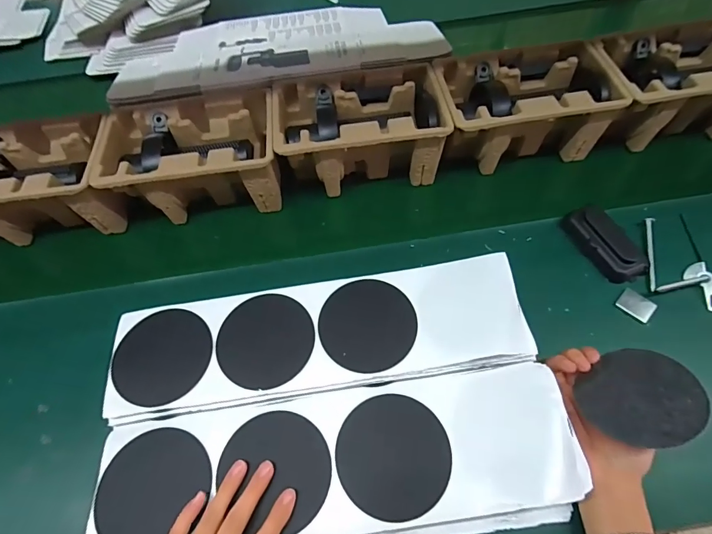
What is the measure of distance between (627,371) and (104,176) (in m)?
0.610

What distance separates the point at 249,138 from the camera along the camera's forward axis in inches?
22.16

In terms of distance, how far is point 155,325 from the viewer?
40.2cm

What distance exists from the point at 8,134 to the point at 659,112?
0.897 metres

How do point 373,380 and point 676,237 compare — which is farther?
point 676,237

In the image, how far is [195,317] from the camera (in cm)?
40.1

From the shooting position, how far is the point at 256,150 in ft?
1.869

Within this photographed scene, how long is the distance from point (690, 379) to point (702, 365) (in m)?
0.139

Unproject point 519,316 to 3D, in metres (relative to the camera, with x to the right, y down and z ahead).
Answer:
(0.159, 0.048, 0.386)

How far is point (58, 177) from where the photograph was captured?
509mm

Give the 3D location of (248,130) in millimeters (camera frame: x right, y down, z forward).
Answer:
(-151, -191, 556)

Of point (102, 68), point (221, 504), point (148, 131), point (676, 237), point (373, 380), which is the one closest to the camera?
point (221, 504)

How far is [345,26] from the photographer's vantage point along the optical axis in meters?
0.682

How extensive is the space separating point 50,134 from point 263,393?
0.499m

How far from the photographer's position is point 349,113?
22.12 inches

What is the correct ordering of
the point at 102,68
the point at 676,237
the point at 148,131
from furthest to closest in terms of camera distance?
the point at 102,68 → the point at 148,131 → the point at 676,237

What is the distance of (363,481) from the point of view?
1.065 ft

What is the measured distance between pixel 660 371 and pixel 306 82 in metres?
0.528

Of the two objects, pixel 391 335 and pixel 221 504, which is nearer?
pixel 221 504

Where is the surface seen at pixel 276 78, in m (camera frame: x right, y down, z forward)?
(-0.113, -0.269, 0.566)

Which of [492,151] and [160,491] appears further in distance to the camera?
[492,151]

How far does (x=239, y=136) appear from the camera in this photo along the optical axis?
0.559 meters

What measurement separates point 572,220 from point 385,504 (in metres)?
0.407
